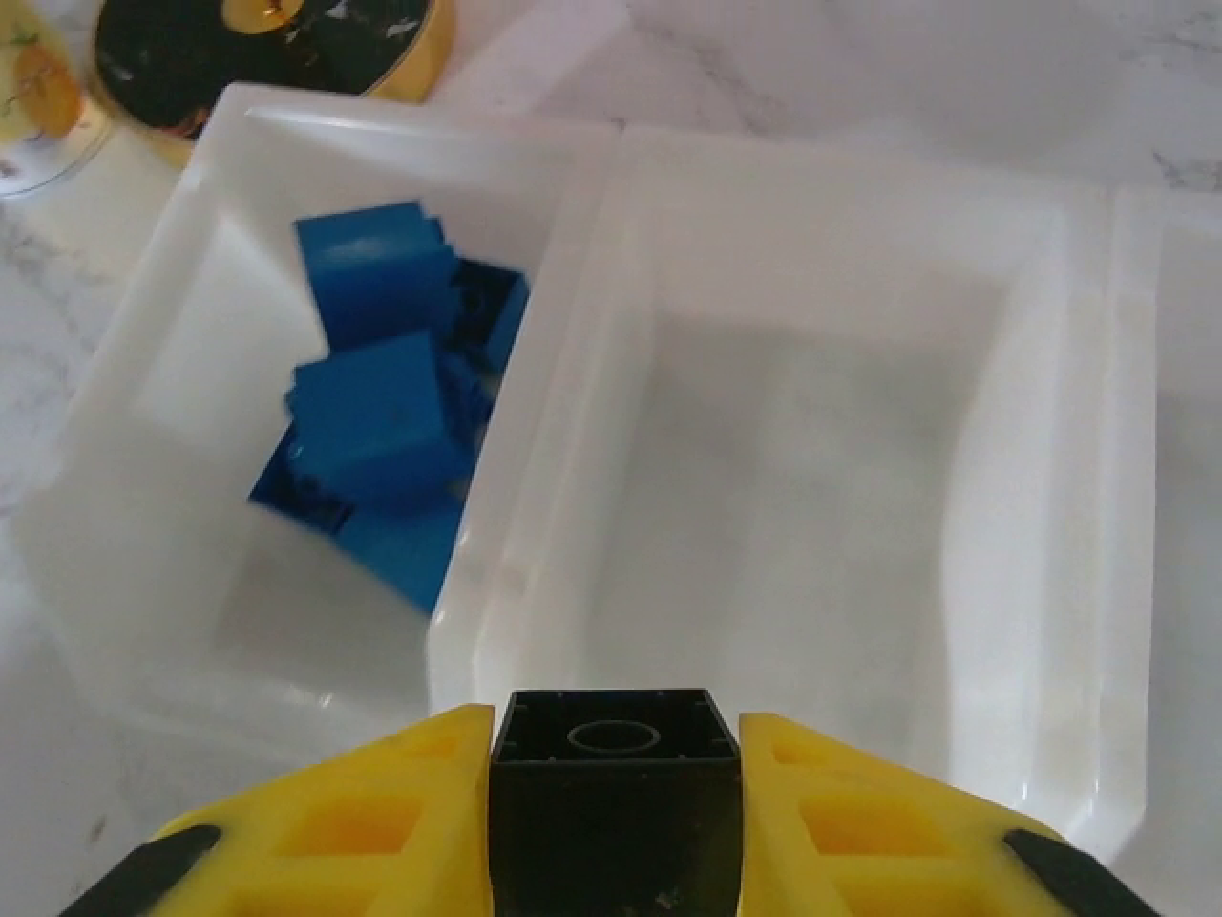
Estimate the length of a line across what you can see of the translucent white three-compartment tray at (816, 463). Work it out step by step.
Real size ≈ 25.2 cm
Opposite edges: (79, 397), (1152, 522)
Size in pixels = sqrt((1152 - 79)^2 + (522 - 397)^2) = 1080 px
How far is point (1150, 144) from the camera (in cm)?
27.1
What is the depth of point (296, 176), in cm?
22.8
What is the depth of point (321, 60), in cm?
30.1
